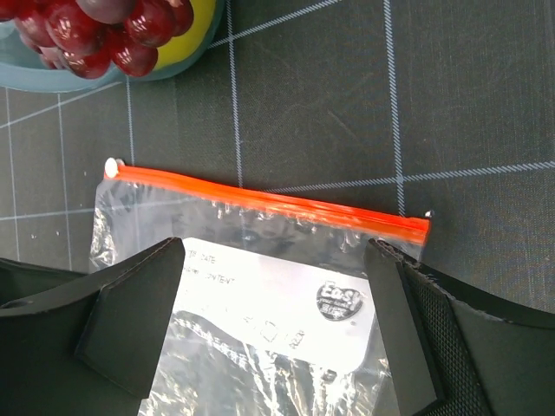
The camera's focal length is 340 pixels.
Distance from the end of the fingers to the lemon near [182, 47], please.
Options: 20.2cm | 14.3cm
Answer:
14.3cm
How far do I shift left or right to line up with the stiffer orange-red zipper near [411, 230]?
Options: right by 7.2cm | left by 7.2cm
Answer:
right by 7.2cm
how far ahead of the gripper tips is the stiffer orange-red zipper near [411, 230] along its axis
Answer:
2.3cm
